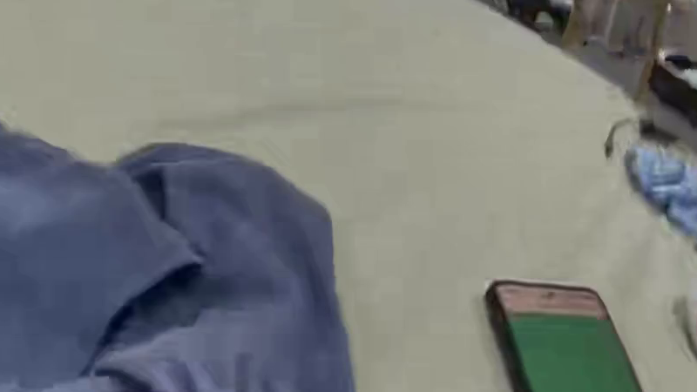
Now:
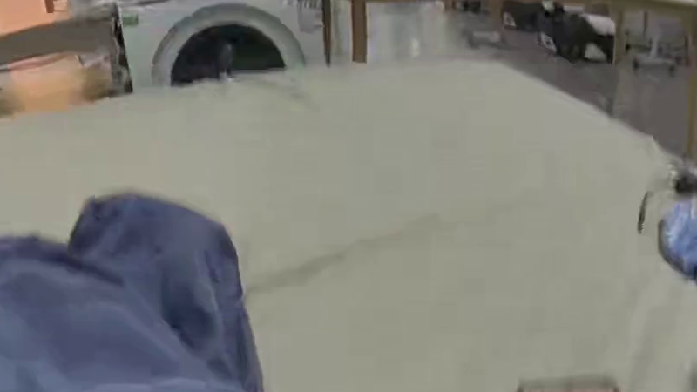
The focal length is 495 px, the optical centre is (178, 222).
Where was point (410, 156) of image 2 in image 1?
[361, 42]
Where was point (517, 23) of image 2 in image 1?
out of view
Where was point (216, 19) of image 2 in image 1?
out of view
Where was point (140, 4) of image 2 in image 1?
out of view
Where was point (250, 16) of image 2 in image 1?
out of view
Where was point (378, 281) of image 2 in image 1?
[321, 145]
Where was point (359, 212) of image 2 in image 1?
[301, 79]
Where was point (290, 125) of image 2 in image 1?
out of view
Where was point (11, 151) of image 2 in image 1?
out of view
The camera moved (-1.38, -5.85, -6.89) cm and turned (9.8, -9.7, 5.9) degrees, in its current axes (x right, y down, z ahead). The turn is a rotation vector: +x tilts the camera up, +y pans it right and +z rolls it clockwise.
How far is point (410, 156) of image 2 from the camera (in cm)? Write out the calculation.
Match in image 1: (361, 42)
Lens distortion: too large to triangulate
Depth ≈ 56.9 cm
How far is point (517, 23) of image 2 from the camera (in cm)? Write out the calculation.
Match in image 1: out of view, so can't triangulate
Depth ≈ 394.8 cm
